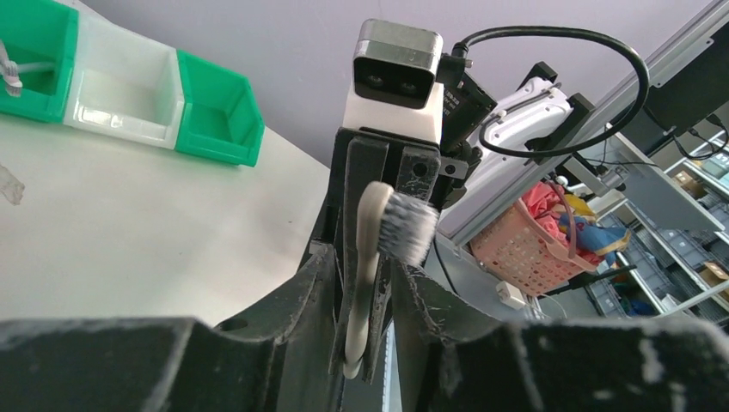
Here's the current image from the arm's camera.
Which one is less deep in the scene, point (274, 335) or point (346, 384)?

point (274, 335)

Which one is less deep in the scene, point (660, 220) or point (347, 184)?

point (347, 184)

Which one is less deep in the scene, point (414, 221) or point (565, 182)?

point (414, 221)

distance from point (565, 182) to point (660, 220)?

277 mm

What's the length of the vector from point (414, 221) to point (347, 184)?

125 mm

